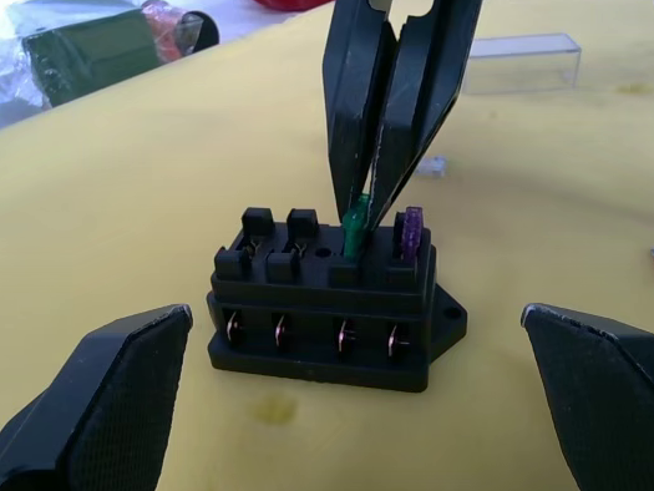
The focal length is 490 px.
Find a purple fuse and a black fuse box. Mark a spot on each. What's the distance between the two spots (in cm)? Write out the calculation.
Purple fuse: pixel (412, 223), depth ≈ 12.7 cm
Black fuse box: pixel (304, 313), depth ≈ 13.8 cm
Difference across the image ≈ 3.7 cm
Depth difference = 13.8 − 12.7 = 1.1 cm
Total distance = √(difference across the image² + depth difference²) = √(3.7² + 1.1²) = 3.9 cm
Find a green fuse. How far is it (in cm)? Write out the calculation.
Pixel: (354, 223)
Edges: (350, 259), (357, 201)
Size in the image = √((357 − 350)² + (259 − 201)²) = 58 px
True size ≈ 1.6 cm
Depth = focal length × true size / size in the image = 490 × 1.6 / 58 = 13.5 cm
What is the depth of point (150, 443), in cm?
7.8
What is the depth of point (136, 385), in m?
0.073
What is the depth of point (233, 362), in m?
0.147
